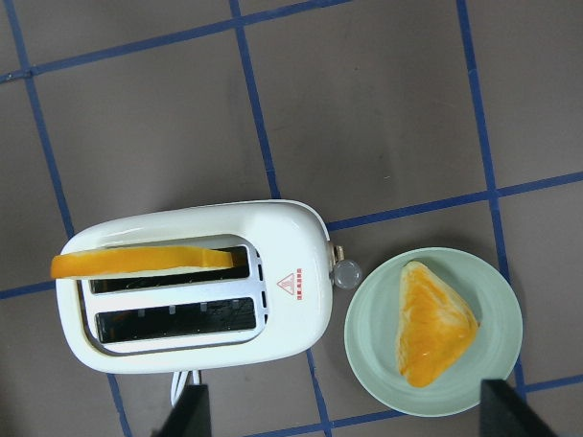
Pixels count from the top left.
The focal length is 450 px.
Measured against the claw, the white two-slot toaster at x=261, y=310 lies left.
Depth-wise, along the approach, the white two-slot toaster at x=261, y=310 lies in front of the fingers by 0.196 m.
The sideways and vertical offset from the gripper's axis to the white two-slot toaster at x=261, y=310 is 0.051 m left and 0.029 m down.
